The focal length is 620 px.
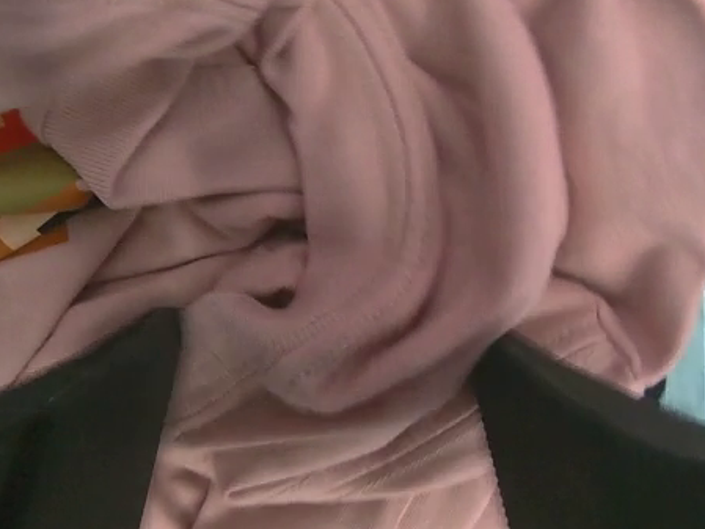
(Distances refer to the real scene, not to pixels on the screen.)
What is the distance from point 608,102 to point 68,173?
111 mm

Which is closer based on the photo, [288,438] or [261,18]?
[261,18]

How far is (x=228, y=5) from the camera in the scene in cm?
10.2

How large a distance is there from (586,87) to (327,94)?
51 millimetres

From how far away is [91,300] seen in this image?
140 mm

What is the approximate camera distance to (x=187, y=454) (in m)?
0.145

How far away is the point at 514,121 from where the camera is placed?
0.116 meters

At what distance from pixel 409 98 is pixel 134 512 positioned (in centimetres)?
9.7

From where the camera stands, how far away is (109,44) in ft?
0.323

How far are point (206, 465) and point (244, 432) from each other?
1.5cm

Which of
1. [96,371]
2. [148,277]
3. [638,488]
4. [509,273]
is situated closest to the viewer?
[638,488]

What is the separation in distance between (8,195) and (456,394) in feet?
0.345

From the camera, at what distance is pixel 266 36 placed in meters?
0.119

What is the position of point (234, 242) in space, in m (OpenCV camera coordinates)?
(-0.027, -0.005, 0.141)

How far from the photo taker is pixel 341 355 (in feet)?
0.422

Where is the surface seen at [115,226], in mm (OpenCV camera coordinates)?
(-55, -9, 140)

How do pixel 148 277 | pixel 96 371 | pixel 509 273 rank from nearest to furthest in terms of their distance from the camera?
pixel 96 371 → pixel 509 273 → pixel 148 277

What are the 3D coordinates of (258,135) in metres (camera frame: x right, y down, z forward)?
(-0.020, -0.027, 0.127)

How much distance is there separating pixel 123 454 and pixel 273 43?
0.082m

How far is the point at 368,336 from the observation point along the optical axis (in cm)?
12.7

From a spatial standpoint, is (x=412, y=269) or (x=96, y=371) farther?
(x=412, y=269)

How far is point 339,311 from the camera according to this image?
0.415 feet

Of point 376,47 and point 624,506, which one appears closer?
point 624,506
